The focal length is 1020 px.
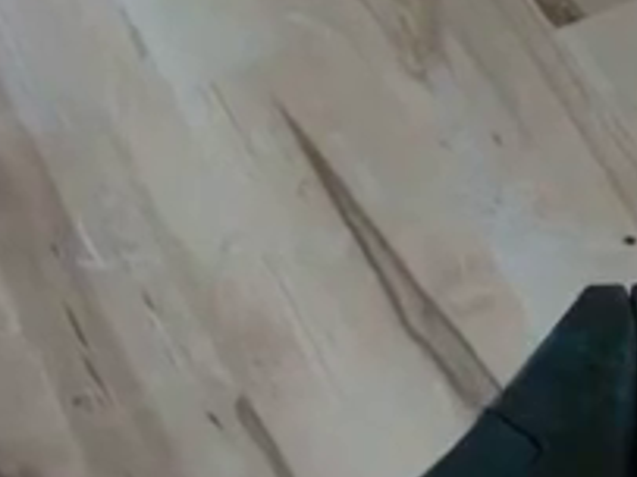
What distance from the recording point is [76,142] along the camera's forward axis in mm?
228

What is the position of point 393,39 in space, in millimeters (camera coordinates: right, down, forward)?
(18, -47, 242)

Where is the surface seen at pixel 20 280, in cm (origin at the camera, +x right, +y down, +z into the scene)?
(-5.6, 0.8, 21.6)

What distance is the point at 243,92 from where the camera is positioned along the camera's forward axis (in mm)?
234

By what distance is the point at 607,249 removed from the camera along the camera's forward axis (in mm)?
221

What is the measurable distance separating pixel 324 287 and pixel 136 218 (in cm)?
4.1

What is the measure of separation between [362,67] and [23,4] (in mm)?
76

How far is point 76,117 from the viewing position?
0.23m

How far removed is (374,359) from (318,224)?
32 millimetres

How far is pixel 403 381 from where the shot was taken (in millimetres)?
209

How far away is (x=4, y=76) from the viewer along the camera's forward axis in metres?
0.23

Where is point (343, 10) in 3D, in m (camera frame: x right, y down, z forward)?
(0.006, -0.054, 0.244)

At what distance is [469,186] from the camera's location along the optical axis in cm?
22.6

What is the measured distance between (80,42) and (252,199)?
0.178 feet

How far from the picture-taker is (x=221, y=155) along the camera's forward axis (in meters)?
0.23

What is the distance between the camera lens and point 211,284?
0.22 metres

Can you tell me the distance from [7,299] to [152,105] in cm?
5.0
